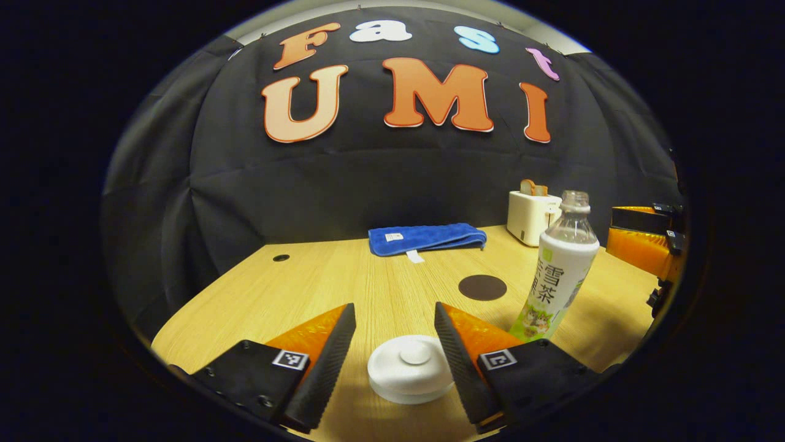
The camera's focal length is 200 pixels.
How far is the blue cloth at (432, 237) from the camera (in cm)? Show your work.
Physical size ≈ 37.0 cm
Endpoints: (369, 243), (484, 233)
Size in the image = sqrt((484 - 369)^2 + (243 - 233)^2) = 115 px
Depth = focal length * physical size / size in the image = 200 * 37.0 / 115 = 64.3 cm
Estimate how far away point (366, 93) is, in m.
0.511
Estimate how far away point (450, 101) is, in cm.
51.0
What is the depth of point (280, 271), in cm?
47.8
